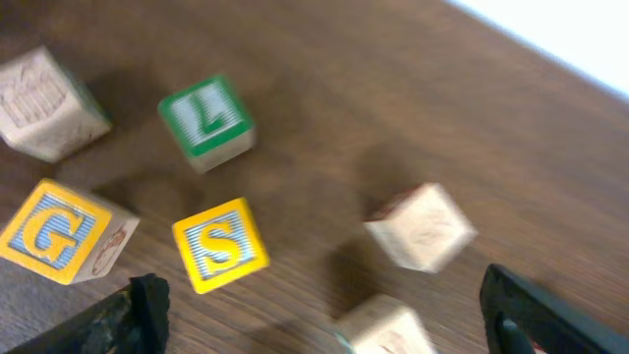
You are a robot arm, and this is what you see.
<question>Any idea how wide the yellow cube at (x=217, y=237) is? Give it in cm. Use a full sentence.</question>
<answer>The real-world width of the yellow cube at (x=217, y=237) is close to 3.1 centimetres.</answer>
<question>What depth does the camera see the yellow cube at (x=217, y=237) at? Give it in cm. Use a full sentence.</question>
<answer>From the lens, the yellow cube at (x=217, y=237) is about 13.2 centimetres away.</answer>
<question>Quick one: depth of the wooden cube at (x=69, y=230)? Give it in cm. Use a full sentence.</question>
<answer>The wooden cube at (x=69, y=230) is at a depth of 12.3 centimetres.</answer>
